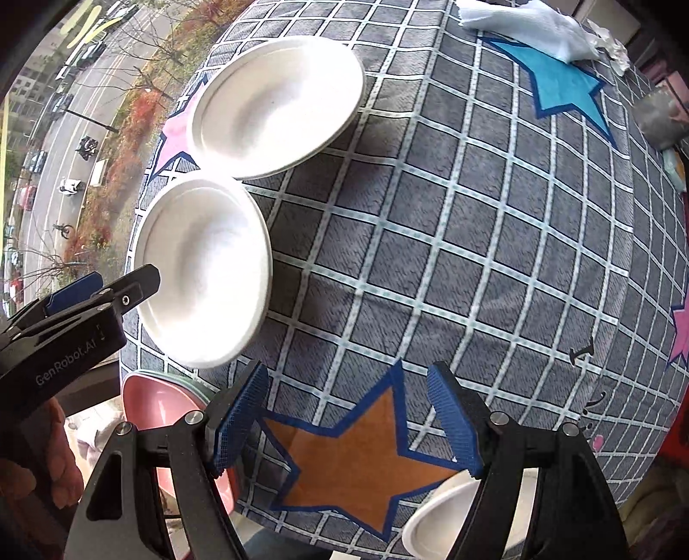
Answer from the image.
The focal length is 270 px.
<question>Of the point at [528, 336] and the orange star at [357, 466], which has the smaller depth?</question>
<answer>The point at [528, 336]</answer>
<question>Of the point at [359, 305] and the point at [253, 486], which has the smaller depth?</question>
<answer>The point at [359, 305]</answer>
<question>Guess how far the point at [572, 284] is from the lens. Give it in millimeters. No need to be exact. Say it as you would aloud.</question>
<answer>One hundred eighty millimetres</answer>
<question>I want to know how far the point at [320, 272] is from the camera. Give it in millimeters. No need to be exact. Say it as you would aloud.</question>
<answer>Two hundred twenty millimetres</answer>
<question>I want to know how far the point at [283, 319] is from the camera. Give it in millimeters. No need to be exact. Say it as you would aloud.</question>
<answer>Two hundred thirty millimetres</answer>
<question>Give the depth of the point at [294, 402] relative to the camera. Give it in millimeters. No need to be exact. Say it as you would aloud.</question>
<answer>Two hundred thirty-four millimetres</answer>
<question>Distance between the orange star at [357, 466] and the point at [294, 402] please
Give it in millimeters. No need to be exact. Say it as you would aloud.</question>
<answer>Ninety-four millimetres</answer>
